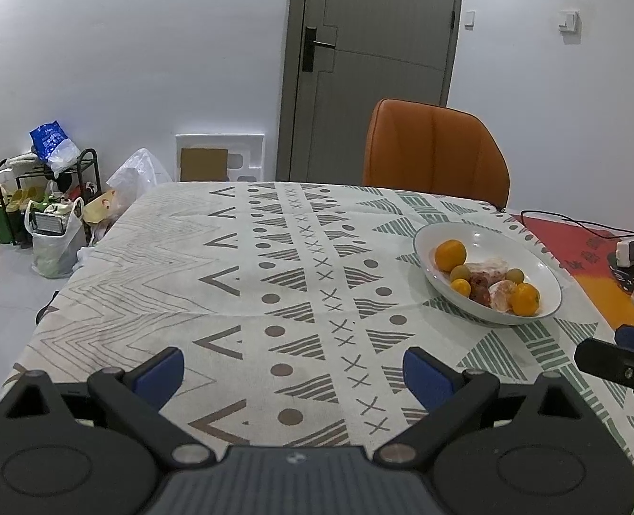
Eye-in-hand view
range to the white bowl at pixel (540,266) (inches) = 17
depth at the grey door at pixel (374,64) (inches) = 64
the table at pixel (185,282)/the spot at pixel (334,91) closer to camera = table at pixel (185,282)
